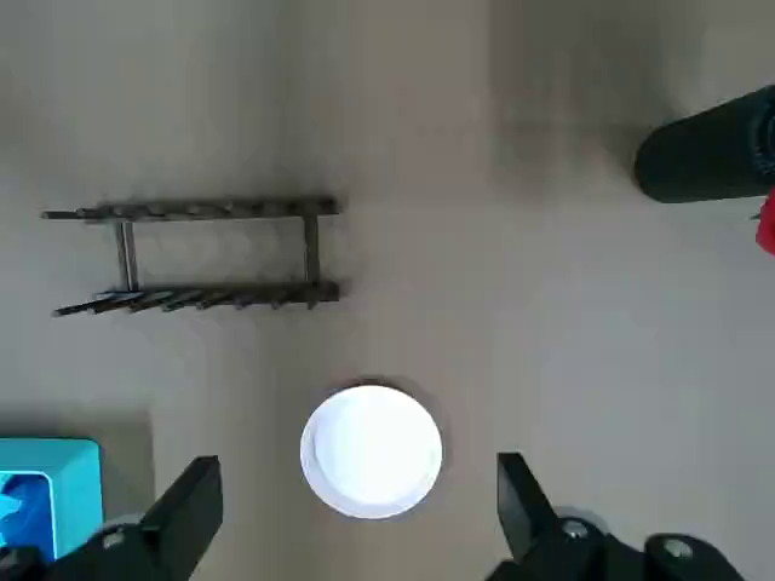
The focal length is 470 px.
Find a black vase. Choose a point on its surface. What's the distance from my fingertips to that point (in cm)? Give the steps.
Where the fingertips would meet: at (363, 456), depth: about 15.6 cm
Black vase: at (715, 154), depth: about 43.2 cm
Forward = object depth - fingertip depth = 43.2 - 15.6 = 27.6 cm
Right of the fingertips: about 31.1 cm
Down from the fingertips: about -18.3 cm
Straight-line distance = sqrt(forward^2 + right^2 + down^2) = sqrt(27.6^2 + 31.1^2 + (-18.3)^2) = 45.4 cm
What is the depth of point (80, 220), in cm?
58.7
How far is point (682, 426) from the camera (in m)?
0.619
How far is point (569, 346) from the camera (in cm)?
60.6
